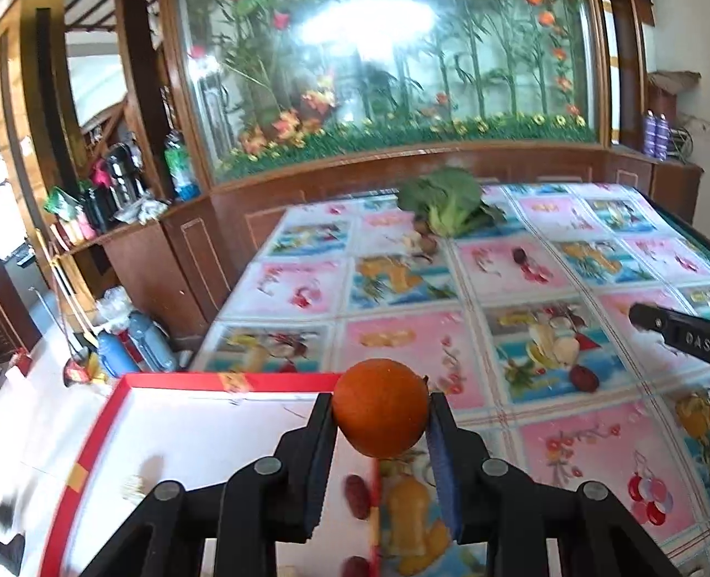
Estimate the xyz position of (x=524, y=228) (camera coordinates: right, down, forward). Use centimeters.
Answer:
(26.4, -9.9, 48.4)

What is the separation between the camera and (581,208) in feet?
1.68

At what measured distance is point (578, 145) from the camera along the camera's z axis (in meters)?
1.15

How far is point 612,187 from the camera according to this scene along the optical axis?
1.817 ft

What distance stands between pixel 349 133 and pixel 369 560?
1390mm

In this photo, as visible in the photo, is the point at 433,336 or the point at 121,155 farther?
the point at 121,155

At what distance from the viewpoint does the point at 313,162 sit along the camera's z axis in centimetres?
129.7

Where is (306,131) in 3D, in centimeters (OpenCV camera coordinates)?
(-20.4, -63.5, 126.4)

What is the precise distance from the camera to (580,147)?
3.755 feet

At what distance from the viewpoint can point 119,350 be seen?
4.340 ft

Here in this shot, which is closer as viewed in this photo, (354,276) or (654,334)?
(654,334)

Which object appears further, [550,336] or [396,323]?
[396,323]

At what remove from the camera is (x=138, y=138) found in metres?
1.19

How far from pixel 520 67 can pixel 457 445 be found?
5.151 feet

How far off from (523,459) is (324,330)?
9.28 inches

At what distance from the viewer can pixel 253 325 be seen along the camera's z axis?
38.0 centimetres

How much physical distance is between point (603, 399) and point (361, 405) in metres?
0.24

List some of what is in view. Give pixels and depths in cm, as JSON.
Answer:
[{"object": "orange", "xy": [380, 414], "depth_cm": 9.5}, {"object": "red box", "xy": [105, 440], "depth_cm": 23.4}]
